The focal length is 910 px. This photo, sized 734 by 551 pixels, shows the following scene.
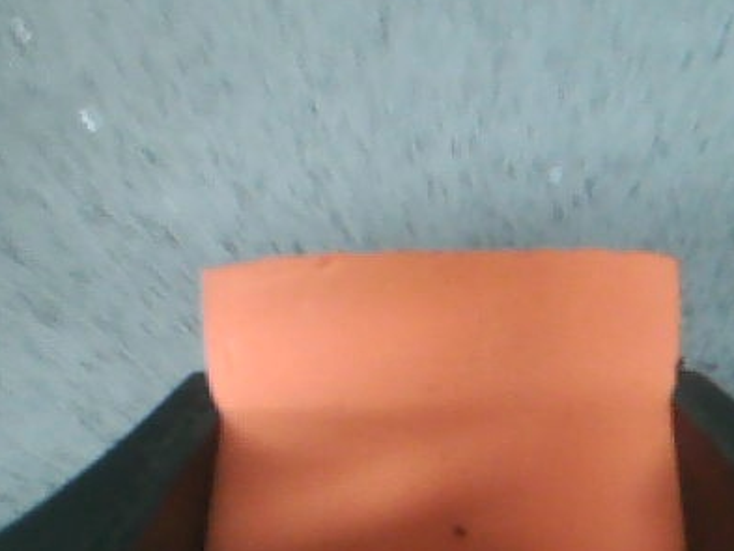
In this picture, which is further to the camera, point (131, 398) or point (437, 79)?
point (437, 79)

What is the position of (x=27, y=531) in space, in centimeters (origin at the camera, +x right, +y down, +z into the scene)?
(-2.9, 2.2, 8.4)

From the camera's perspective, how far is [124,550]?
0.272 feet

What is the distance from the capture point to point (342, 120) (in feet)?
0.798

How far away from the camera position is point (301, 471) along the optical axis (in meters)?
0.105

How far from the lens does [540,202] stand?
0.234m

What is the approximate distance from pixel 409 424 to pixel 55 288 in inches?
5.90

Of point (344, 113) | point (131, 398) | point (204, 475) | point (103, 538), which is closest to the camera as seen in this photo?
point (103, 538)

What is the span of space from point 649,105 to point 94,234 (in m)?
0.149

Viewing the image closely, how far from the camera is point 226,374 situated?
0.355ft

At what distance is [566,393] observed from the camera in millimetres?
105

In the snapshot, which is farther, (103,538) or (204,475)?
(204,475)

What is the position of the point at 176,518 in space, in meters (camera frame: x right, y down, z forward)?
(-0.019, 0.024, 0.095)

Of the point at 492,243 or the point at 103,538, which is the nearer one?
the point at 103,538

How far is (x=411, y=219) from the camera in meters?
0.234

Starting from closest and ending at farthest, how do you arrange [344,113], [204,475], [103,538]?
[103,538] → [204,475] → [344,113]

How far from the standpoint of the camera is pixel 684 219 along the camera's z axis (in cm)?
23.2

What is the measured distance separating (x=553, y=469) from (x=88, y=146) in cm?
17.6

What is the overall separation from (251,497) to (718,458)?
1.99 inches

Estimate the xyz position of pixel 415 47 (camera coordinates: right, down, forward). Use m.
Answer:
(0.013, -0.063, 0.250)

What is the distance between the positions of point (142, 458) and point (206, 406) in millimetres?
13

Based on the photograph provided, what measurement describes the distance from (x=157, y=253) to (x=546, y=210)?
99 mm

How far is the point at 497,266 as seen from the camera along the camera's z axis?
0.107 metres
